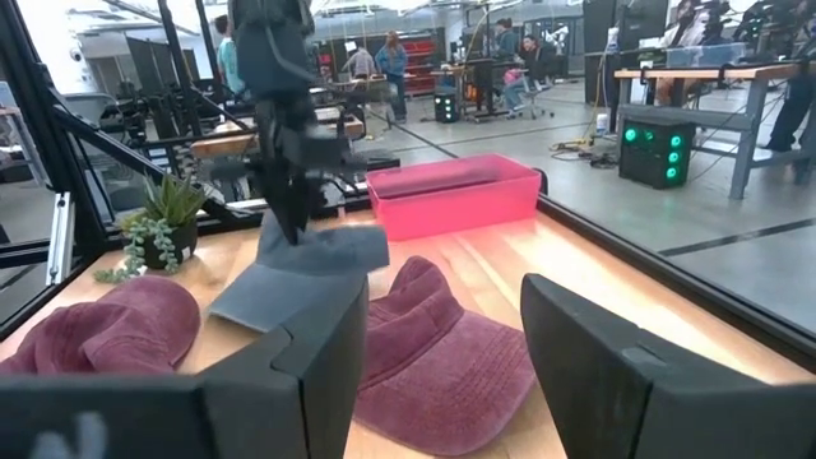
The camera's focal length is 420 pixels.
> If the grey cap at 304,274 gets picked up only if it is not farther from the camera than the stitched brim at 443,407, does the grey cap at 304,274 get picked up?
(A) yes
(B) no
B
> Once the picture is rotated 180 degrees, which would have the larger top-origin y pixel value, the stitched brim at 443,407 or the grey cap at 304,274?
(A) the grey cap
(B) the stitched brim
A
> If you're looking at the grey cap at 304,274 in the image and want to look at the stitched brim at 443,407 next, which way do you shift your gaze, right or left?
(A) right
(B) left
A
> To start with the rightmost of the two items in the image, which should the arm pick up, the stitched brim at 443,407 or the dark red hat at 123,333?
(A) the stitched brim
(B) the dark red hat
A
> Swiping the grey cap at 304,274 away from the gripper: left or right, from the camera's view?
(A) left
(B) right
A
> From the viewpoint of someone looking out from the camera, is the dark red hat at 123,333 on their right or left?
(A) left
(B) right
A
